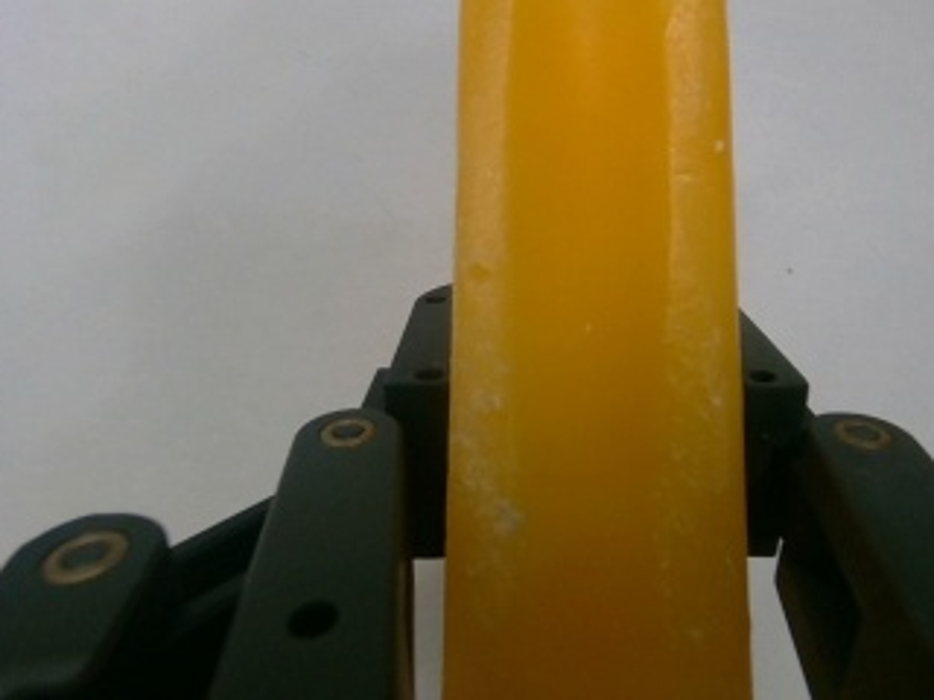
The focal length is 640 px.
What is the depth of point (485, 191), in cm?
7.6
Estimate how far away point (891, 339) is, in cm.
16.8
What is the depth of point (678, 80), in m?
0.08
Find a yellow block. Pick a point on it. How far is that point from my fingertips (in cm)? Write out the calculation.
Where the fingertips would meet: at (556, 322), depth ≈ 10.8 cm
Yellow block: at (593, 517), depth ≈ 7.0 cm
Ahead = object depth - fingertip depth = 7.0 - 10.8 = -3.8 cm
Right of the fingertips ≈ 0.3 cm
Down from the fingertips ≈ 2.3 cm
Distance = sqrt(ahead^2 + right^2 + down^2) = sqrt((-3.8)^2 + 0.3^2 + 2.3^2) = 4.5 cm
